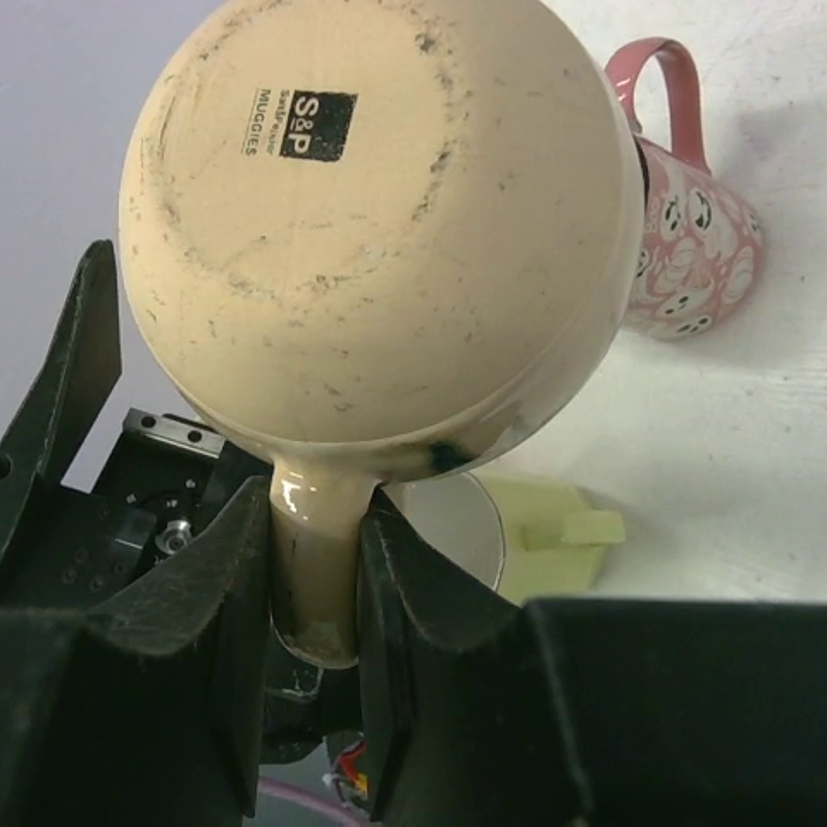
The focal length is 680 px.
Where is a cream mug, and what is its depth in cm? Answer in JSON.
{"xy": [379, 216], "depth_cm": 10.6}
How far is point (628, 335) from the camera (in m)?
0.397
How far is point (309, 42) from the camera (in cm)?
11.4
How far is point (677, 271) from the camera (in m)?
0.300
